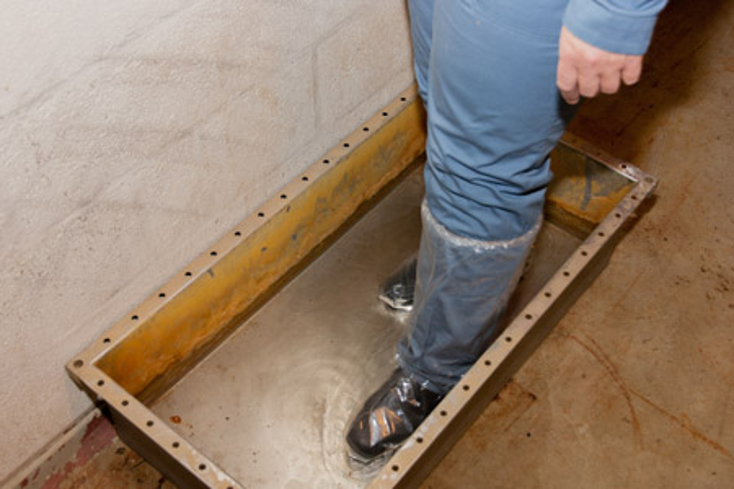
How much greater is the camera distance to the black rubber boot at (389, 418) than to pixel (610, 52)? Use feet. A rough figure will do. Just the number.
2
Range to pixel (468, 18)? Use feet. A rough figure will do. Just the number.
6
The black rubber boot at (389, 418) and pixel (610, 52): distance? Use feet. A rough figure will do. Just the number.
3
